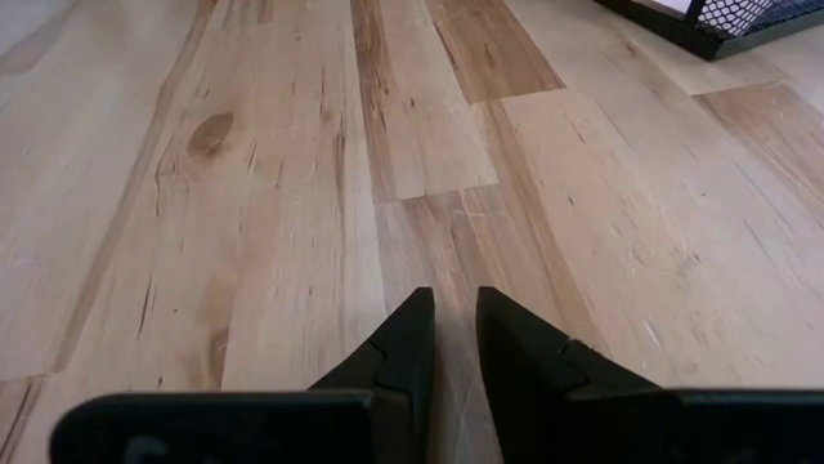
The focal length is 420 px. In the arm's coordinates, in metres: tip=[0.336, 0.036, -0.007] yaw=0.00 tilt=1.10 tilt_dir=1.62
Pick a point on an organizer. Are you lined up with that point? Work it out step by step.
Organizer: pixel (721, 19)
Going straight down, the gripper lands at: (460, 317)
Error right in the image ≈ 0.123 m
Error up in the image ≈ 0.130 m
Image right, in the arm's axes = (cos(yaw), sin(yaw)) = (cos(0.00), sin(0.00)) = (1.000, 0.000)
Image up, in the arm's axes = (-sin(yaw), cos(yaw)) = (0.000, 1.000)
Move = error right × image right + error up × image up = 0.123 × (1.000, 0.000) + 0.130 × (0.000, 1.000) = (0.123, 0.130) m
Target = tip + move = (0.336, 0.036) + (0.123, 0.130) = (0.459, 0.166) m
Distance to move = √(0.123² + 0.130²) = 0.179 m
Lined up (within 0.02 m)? 0.179 ≥ 0.02, so no
